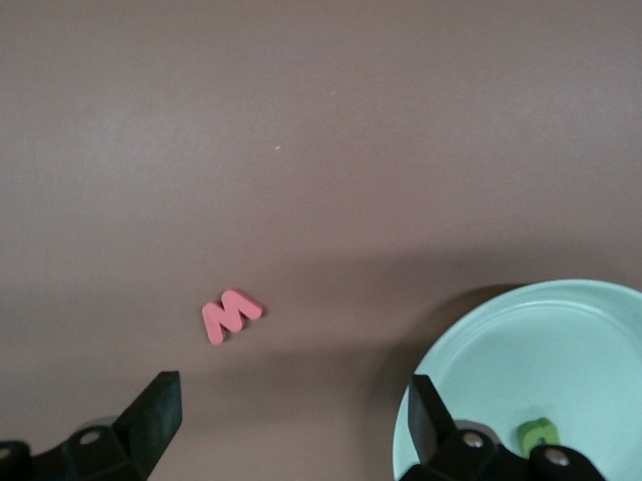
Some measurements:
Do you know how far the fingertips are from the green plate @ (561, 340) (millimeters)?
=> About 174 mm straight-line.
